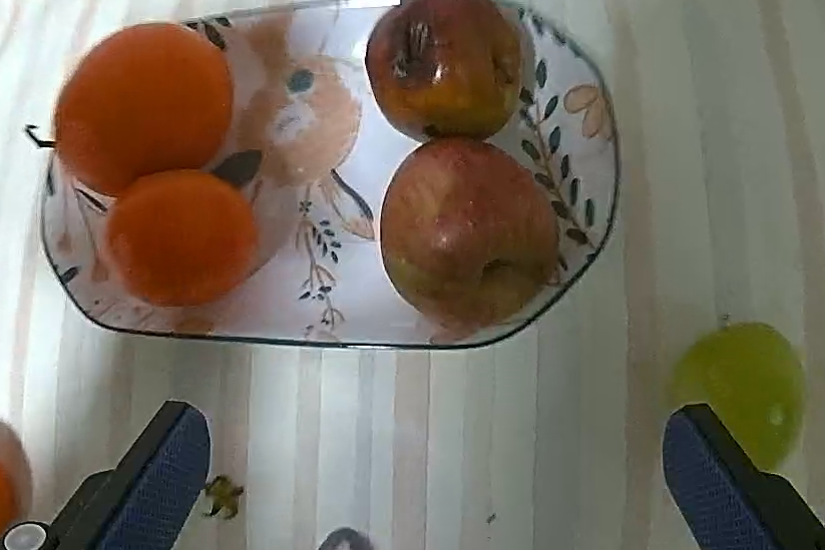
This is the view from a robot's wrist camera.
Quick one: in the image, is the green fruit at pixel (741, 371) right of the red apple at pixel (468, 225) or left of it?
right

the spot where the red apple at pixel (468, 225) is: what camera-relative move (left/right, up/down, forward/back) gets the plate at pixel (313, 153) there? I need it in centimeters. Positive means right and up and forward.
(6.6, -3.5, -8.3)

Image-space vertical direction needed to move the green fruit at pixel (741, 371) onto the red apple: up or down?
up

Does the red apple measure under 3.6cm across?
no

